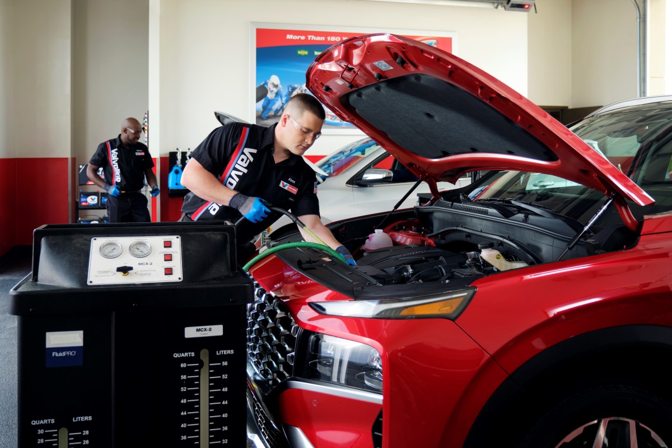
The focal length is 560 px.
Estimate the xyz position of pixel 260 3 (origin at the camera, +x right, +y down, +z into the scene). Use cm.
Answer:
(-100, -291, 731)

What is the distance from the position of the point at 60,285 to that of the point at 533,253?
1503 millimetres

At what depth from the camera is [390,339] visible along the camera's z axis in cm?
136

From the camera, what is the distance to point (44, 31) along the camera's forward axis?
296 inches

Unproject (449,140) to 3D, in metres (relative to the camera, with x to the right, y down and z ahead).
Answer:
(0.43, -0.32, 2.12)

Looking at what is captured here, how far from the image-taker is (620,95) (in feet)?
35.2

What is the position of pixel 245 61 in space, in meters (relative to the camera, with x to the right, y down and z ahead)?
(-1.20, -2.15, 7.35)

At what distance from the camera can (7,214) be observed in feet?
23.1

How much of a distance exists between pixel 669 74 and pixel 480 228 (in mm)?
8403

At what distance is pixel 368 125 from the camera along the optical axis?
238 cm

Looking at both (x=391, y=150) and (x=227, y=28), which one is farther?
(x=227, y=28)

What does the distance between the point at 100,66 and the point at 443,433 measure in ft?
27.0

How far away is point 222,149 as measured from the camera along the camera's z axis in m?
2.79

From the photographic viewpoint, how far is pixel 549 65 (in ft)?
39.2

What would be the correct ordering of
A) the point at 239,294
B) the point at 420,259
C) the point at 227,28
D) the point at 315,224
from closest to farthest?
the point at 239,294, the point at 420,259, the point at 315,224, the point at 227,28

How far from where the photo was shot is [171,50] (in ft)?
23.4

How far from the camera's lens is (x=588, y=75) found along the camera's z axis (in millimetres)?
11516

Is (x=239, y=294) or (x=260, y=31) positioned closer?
(x=239, y=294)

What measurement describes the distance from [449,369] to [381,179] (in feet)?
11.5

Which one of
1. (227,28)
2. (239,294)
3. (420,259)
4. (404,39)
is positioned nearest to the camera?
(239,294)

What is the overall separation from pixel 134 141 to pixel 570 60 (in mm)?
9677

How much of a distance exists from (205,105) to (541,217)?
6.00 m

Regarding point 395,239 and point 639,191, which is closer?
point 639,191
